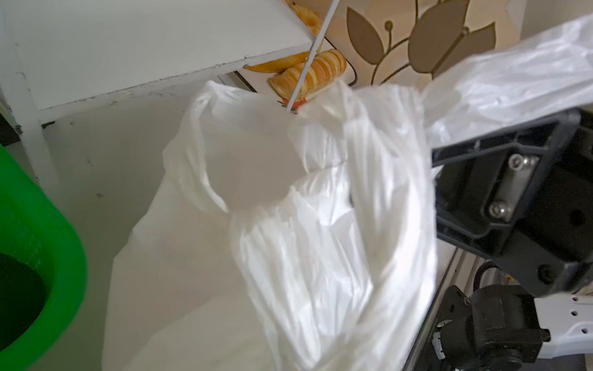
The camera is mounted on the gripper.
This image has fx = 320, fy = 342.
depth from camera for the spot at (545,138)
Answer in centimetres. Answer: I'd say 10.7 centimetres.
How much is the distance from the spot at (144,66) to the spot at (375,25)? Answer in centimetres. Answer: The distance is about 49.0 centimetres.
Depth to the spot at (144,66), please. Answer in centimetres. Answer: Its depth is about 27.3 centimetres.
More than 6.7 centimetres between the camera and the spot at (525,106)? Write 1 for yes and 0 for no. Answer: 1
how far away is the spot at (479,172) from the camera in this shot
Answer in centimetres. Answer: It's about 12.3 centimetres away.
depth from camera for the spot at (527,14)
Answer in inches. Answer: 4.8 inches.
